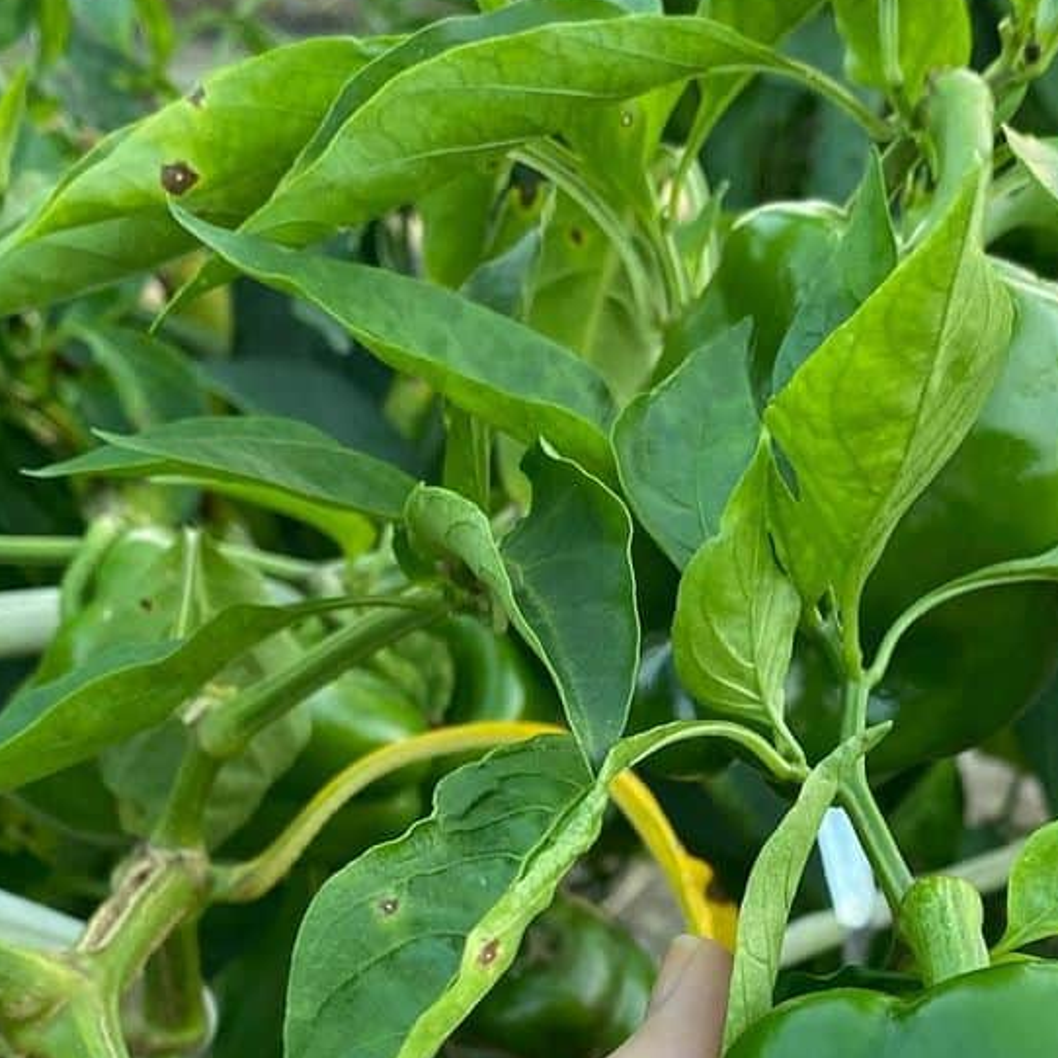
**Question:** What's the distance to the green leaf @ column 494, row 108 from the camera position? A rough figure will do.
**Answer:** Around 42 cm

